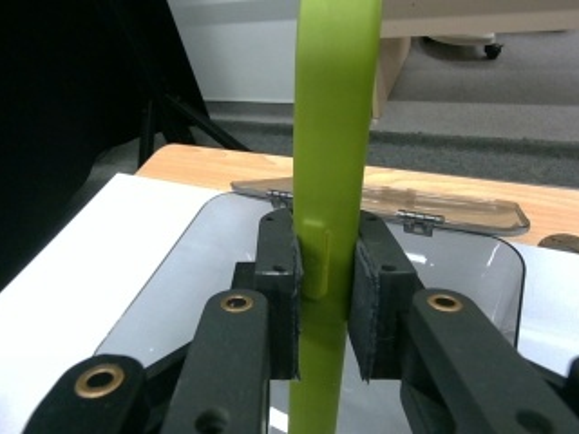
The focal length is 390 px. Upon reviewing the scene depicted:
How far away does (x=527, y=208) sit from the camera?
39.0cm

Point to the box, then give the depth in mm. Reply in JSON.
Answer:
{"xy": [172, 281], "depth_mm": 301}

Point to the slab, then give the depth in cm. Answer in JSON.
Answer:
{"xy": [326, 263], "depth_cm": 8.8}

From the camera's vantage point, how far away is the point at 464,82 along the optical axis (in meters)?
1.579

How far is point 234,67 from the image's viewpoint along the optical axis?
1617 mm

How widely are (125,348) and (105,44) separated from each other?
145.9cm

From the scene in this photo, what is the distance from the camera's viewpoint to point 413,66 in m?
1.748

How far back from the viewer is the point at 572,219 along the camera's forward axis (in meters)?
0.370

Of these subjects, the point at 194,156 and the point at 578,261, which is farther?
the point at 194,156

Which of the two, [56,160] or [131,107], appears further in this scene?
[131,107]

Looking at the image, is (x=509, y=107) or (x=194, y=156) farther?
(x=509, y=107)

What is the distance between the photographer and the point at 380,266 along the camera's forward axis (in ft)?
0.255

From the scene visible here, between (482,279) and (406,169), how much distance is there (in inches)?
44.36

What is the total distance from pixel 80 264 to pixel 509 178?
1.206 m

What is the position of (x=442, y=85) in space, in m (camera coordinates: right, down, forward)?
(0.621, -0.534, 1.598)

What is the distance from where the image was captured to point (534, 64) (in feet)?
5.109

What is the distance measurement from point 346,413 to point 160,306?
15.7 cm

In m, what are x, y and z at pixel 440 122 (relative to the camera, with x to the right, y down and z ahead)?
(0.556, -0.350, 1.451)

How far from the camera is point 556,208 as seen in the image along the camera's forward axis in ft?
1.254
